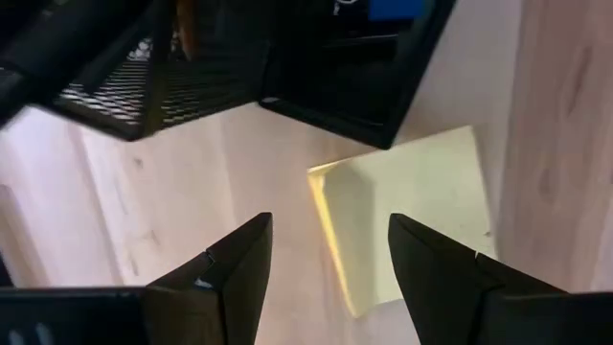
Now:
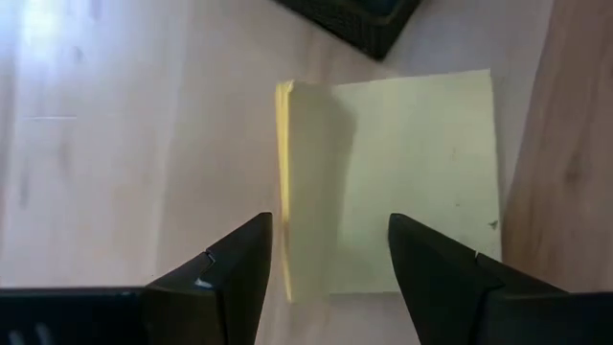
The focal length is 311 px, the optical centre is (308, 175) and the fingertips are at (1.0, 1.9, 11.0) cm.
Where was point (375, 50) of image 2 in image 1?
[382, 143]
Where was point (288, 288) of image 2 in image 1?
[352, 307]
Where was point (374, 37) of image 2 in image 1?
[378, 135]
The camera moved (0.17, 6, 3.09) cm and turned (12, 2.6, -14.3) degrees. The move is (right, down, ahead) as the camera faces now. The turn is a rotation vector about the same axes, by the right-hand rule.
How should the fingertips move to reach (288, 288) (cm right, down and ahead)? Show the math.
Same point in image 1: (352, 307)
Lens distortion: small
With the camera's turn undone = (352, 307) rotated by (-12, -2.6, 14.3) degrees = (296, 398)
Shift in y = 398 - 288 = 110 px
Pixels from centre = 398 - 175 = 223 px
Depth = (focal length × move down - pixels from centre × move ahead) / shift = (311 × 6 - 223 × 3.09) / 110 = (1866 - 689.07) / 110 = 1176.93 / 110 = 10.7 cm
Right of the camera = (x - centre x) × depth / focal length = (288 - 308) × 10.7 / 311 = -0.7 cm
Down from the camera = (y - centre y) × depth / focal length = (288 - 175) × 10.7 / 311 = 3.9 cm
From the fingertips = (right, down, depth) - fingertips = (-0.7, 3.9, 10.7) - (1.0, 1.9, 11.0) = (-1.7, 2.0, -0.3) cm
Between the fingers? maybe
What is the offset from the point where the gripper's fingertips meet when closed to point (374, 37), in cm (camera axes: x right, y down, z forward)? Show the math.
Same point in image 1: (378, 135)
Lens distortion: small
With the camera's turn undone = (378, 135) rotated by (-12, -2.6, 14.3) degrees = (363, 216)
Shift in y = 216 - 37 = 179 px
Pixels from centre = 216 - 175 = 41 px
Depth = (focal length × move down - pixels from centre × move ahead) / shift = (311 × 6 - 41 × 3.09) / 179 = (1866 - 126.69) / 179 = 1739.31 / 179 = 9.7 cm
Right of the camera = (x - centre x) × depth / focal length = (374 - 308) × 9.7 / 311 = 2.1 cm
Down from the camera = (y - centre y) × depth / focal length = (37 - 175) × 9.7 / 311 = -4.3 cm
From the fingertips = (right, down, depth) - fingertips = (2.1, -4.3, 9.7) - (1.0, 1.9, 11.0) = (1.1, -6.2, -1.3) cm
Between the fingers? no
